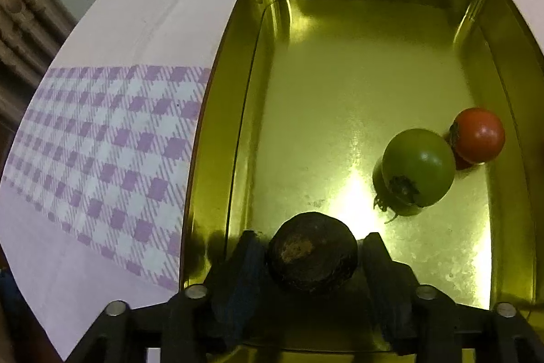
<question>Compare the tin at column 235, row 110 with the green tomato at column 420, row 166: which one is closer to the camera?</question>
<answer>the green tomato</answer>
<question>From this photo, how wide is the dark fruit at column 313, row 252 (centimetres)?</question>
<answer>approximately 3.8 cm</answer>
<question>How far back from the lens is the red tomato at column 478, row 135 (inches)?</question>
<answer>approximately 4.8 in</answer>
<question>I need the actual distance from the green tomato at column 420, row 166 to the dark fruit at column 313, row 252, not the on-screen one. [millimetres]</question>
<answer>approximately 57 mm</answer>
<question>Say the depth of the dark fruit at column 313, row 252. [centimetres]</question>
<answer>approximately 10.8 cm</answer>
